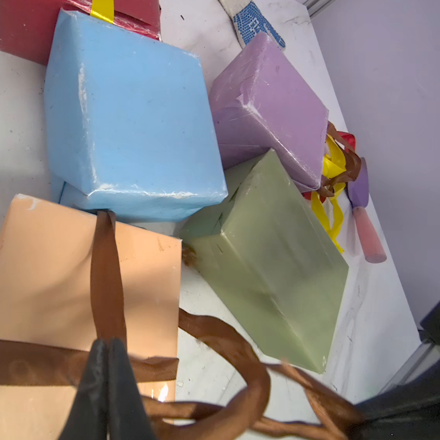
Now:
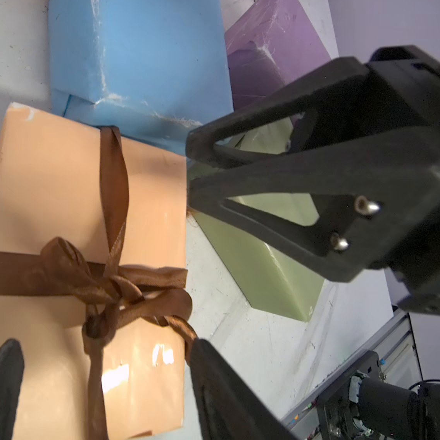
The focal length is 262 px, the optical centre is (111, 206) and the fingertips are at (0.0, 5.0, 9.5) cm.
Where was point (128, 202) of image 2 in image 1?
[120, 287]
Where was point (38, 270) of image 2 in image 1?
[23, 359]
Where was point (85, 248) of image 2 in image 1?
[74, 335]
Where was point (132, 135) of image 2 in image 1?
[125, 213]
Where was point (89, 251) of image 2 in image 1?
[77, 338]
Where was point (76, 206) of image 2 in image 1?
[69, 293]
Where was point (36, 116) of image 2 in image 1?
[38, 205]
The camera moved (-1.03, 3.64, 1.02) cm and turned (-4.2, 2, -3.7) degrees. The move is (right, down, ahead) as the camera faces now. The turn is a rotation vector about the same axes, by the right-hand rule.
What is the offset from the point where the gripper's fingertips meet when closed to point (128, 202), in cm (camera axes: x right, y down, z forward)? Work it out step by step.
Match in image 1: (120, 287)
Lens distortion: small, but non-square pixels can throw off triangulation
Depth ≈ 15.7 cm
Right of the camera = (x - centre x) * depth / focal length = (128 - 111) * 15.7 / 262 = 1.0 cm
Down from the camera = (y - centre y) * depth / focal length = (202 - 206) * 15.7 / 262 = -0.2 cm
From the fingertips = (right, down, depth) - fingertips = (1.0, -0.2, 15.7) - (0.0, 5.0, 9.5) = (1.0, -5.2, 6.2) cm
If I closed now, would that point be between the fingertips? no
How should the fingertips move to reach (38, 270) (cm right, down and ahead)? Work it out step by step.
Match in image 1: (23, 359)
Lens distortion: small, but non-square pixels can throw off triangulation
Depth ≈ 13.3 cm
Right of the camera ≈ -3.7 cm
Down from the camera ≈ 3.0 cm
From the fingertips = (right, down, depth) - fingertips = (-3.7, 3.0, 13.3) - (0.0, 5.0, 9.5) = (-3.7, -2.0, 3.8) cm
If I closed now, would that point be between the fingertips? no
